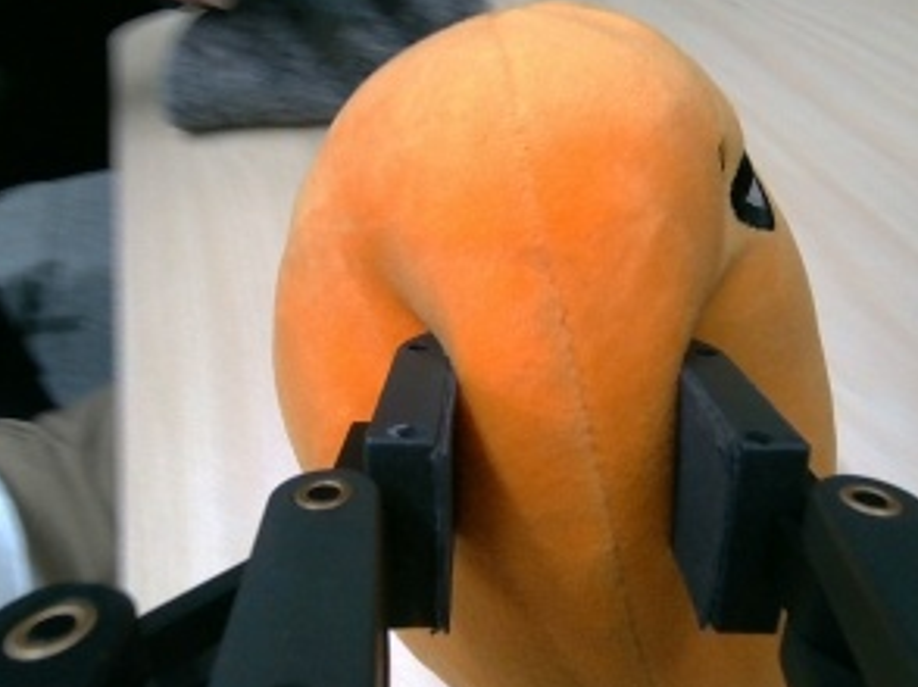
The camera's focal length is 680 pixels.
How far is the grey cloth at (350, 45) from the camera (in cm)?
35.9
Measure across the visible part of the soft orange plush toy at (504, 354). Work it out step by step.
True size ≈ 9.4 cm
Edge pixels: (276, 354), (819, 354)
Apparent size = 819 − 276 = 543 px
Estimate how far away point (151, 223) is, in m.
0.322
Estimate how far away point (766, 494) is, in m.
0.070
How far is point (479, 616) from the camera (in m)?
0.095
